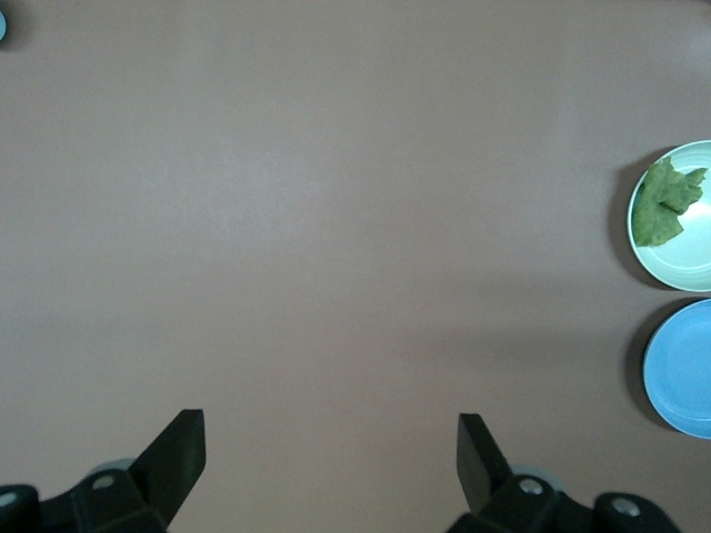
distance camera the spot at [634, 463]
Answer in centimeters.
61.7 centimeters
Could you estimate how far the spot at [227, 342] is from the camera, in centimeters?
62.4 centimeters
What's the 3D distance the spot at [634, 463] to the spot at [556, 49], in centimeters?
59.3 centimeters
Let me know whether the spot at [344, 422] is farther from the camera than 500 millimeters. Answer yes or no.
yes
